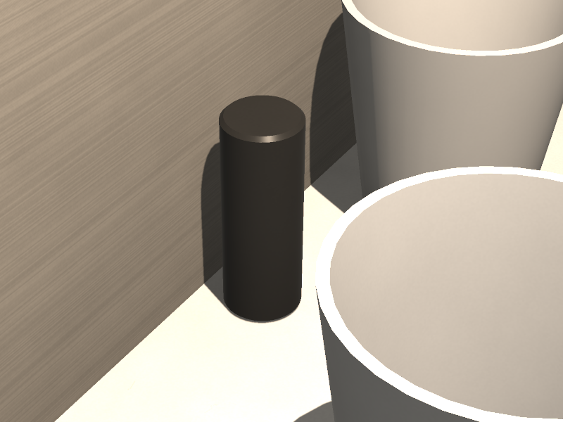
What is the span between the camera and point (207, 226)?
0.39 metres

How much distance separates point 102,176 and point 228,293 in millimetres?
73

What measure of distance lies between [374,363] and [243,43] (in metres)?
0.16

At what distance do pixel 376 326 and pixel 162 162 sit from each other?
0.313 feet

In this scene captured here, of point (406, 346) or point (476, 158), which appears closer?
point (406, 346)

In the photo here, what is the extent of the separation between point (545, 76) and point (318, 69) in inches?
3.52

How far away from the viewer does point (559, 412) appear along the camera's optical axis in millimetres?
307

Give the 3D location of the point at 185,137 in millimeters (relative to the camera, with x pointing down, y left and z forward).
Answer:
(-22, 29, 360)

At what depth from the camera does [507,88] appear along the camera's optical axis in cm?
35.8

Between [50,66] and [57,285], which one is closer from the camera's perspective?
[50,66]

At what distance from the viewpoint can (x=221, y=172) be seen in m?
0.36

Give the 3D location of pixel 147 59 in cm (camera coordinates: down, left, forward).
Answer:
(-4.1, 3.7, 33.0)

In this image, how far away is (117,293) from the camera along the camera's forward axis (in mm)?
356

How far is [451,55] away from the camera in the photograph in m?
0.35

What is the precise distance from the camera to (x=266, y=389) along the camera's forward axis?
1.184ft

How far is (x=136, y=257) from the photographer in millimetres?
359

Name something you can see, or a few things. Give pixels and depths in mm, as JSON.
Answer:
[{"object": "cylinder", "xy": [262, 205], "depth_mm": 357}]

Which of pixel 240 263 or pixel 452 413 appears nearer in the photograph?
pixel 452 413
